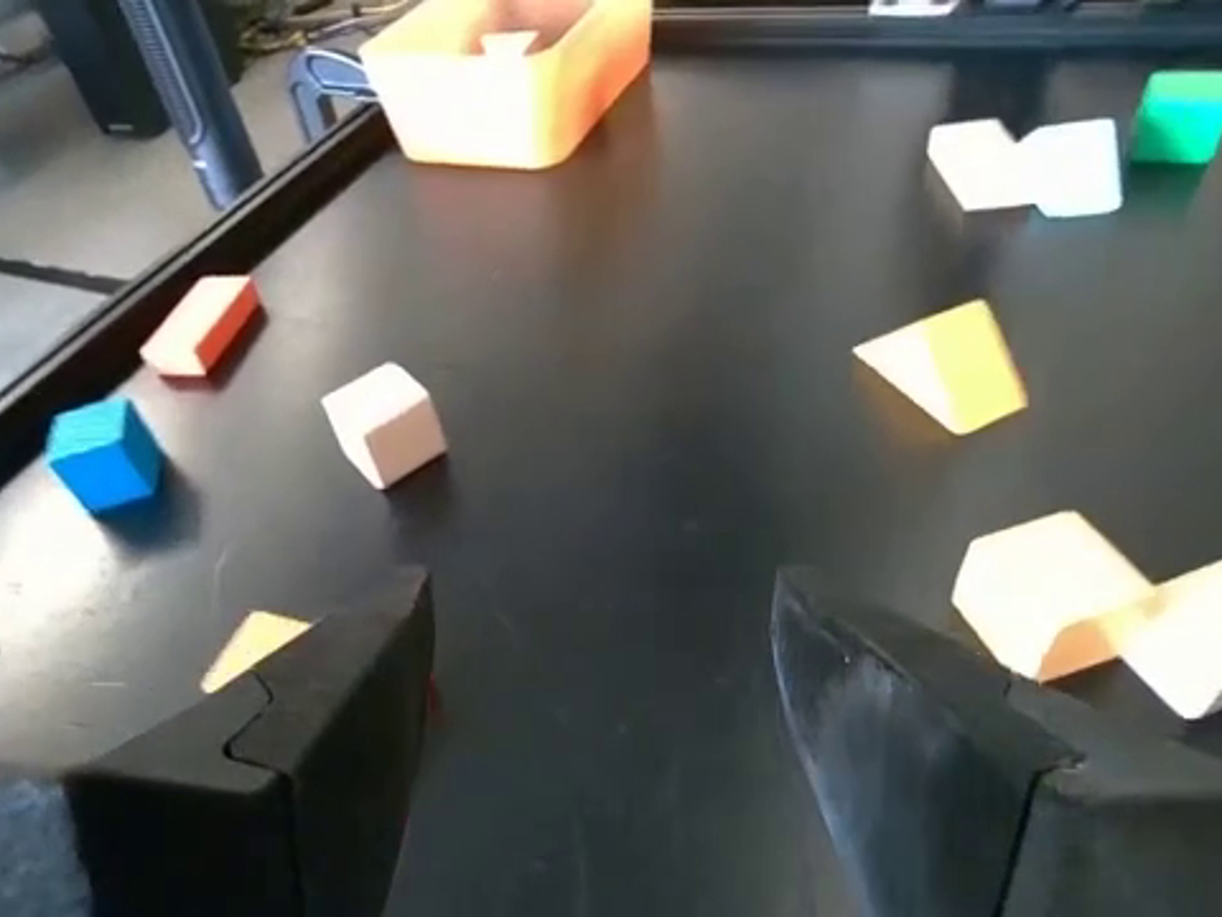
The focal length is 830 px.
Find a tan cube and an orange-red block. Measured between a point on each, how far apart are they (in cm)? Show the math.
Tan cube: at (1050, 597), depth ≈ 20.8 cm
Orange-red block: at (217, 306), depth ≈ 39.6 cm
Difference across the image ≈ 30.5 cm
Depth difference = 39.6 − 20.8 = 18.8 cm
Total distance = √(difference across the image² + depth difference²) = √(30.5² + 18.8²) = 35.8 cm
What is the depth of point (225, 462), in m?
0.341
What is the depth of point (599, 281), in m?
0.389
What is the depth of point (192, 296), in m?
0.407
